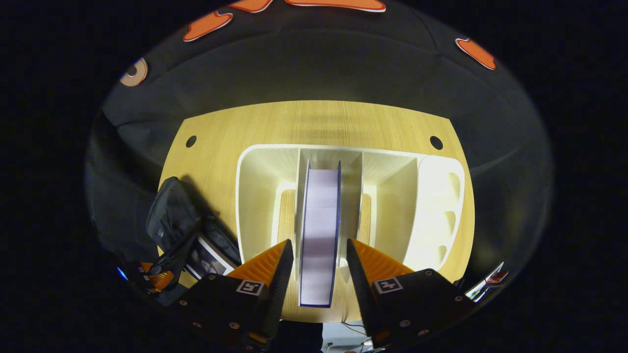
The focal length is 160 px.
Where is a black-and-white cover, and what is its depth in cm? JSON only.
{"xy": [210, 262], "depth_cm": 27.8}
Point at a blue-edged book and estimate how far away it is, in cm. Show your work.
Location: (319, 221)
Endpoints: (301, 232), (338, 235)
Size in pixels = √((338 - 301)² + (235 - 232)²) = 37 px
Physical size ≈ 3.0 cm
Depth = focal length · physical size / size in pixels = 160 · 3.0 / 37 = 13.0 cm
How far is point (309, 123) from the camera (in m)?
0.41
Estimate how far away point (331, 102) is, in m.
0.43
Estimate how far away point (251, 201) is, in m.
0.24
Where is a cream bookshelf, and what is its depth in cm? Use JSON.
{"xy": [255, 196], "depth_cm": 25.8}
